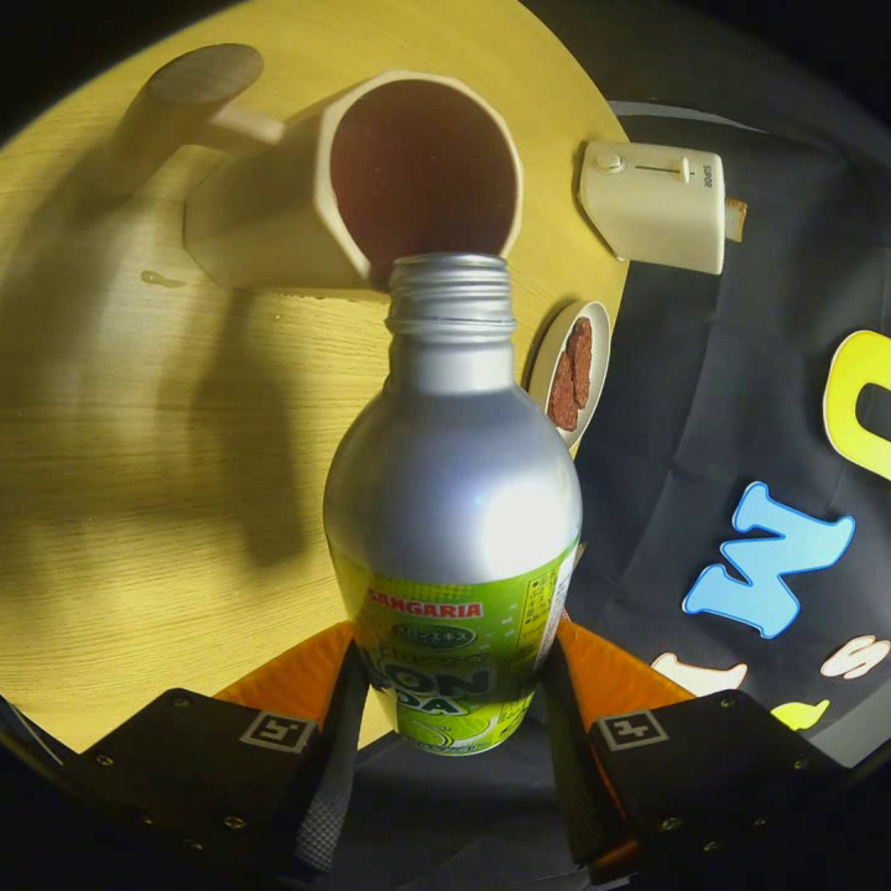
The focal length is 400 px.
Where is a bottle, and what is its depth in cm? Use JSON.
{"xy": [453, 496], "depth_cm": 7.5}
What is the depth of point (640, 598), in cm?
72.1
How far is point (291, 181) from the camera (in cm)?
8.0
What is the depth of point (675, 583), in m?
0.689
